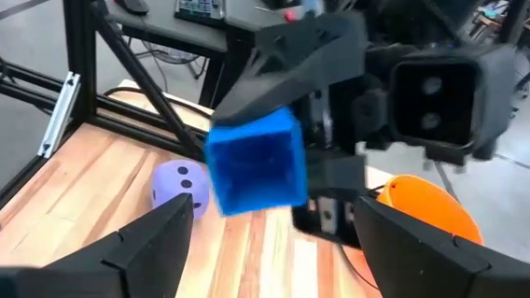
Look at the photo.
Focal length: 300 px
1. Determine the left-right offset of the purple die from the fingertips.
11.6 cm to the left
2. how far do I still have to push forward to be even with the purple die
33.5 cm
